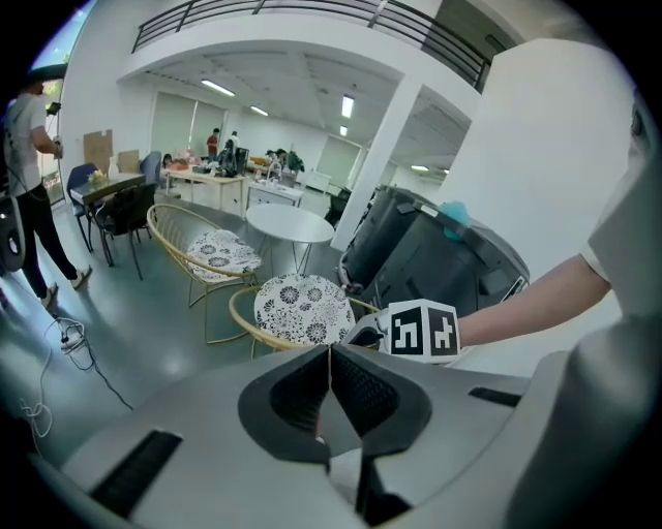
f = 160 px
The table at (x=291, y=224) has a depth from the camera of 77.2 cm.
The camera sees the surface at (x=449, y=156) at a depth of 285.2 cm.
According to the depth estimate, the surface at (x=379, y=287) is 90.2 cm from the camera.
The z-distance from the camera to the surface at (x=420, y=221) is 70.9 cm.
